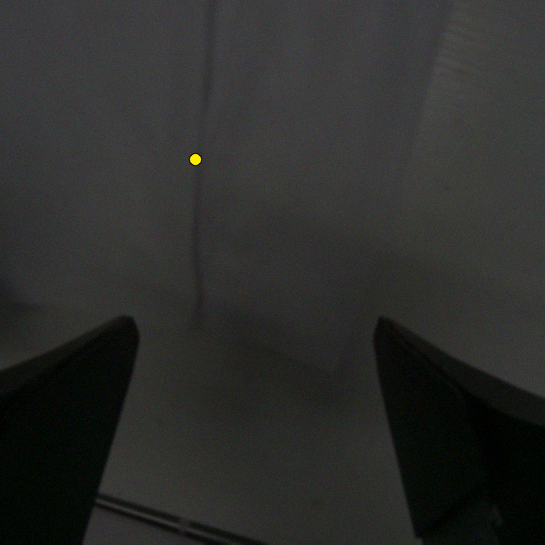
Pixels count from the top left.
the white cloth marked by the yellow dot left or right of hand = left
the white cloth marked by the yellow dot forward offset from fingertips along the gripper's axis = 4 inches
